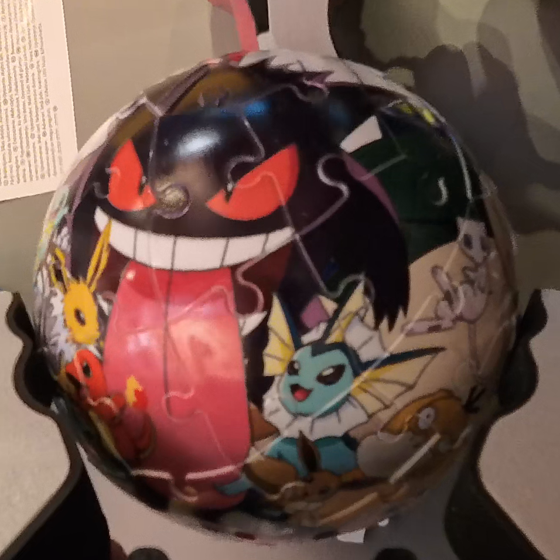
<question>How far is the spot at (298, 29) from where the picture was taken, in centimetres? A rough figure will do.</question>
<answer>15</answer>
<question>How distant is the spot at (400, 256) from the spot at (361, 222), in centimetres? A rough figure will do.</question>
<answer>1</answer>
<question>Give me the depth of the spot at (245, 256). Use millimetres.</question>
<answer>80</answer>
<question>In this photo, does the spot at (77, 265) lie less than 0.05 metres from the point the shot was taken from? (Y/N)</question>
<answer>N</answer>
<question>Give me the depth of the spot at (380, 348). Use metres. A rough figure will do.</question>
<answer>0.08</answer>
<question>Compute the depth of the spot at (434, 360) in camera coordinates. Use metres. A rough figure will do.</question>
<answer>0.08</answer>
